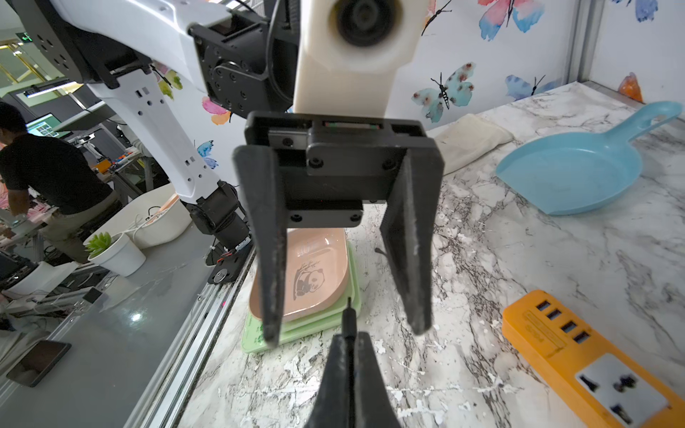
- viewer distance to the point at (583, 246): 271 millimeters.
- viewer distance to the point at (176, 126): 372 millimeters.
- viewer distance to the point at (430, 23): 520 millimeters.
